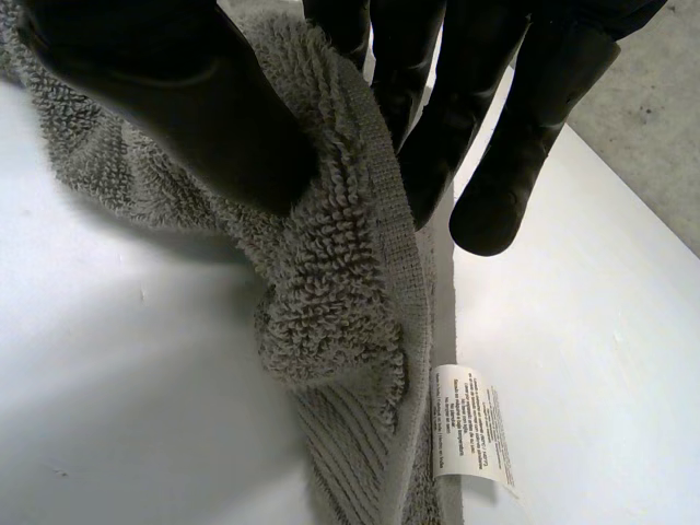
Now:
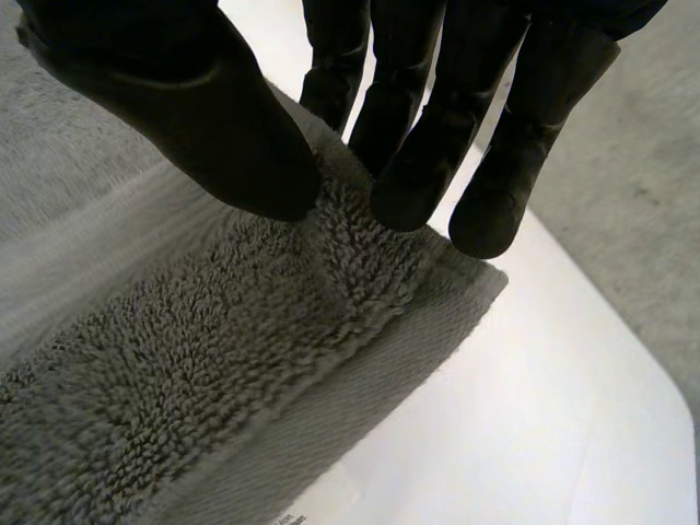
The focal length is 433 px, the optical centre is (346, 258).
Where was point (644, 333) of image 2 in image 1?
out of view
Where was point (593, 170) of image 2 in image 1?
out of view
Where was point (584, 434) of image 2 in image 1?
out of view
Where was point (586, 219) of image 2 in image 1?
out of view
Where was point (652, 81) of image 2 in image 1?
out of view
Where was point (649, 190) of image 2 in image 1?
out of view
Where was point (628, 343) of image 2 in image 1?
out of view
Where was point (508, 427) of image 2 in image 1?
out of view
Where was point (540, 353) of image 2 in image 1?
out of view
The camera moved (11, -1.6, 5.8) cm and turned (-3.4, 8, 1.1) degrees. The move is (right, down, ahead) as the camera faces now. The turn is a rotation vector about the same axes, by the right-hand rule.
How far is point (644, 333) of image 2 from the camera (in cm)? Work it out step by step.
Match in image 1: out of view, so can't triangulate
Estimated depth ≈ 52.5 cm
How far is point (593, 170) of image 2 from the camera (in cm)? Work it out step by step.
Match in image 1: out of view, so can't triangulate
Estimated depth ≈ 50.8 cm
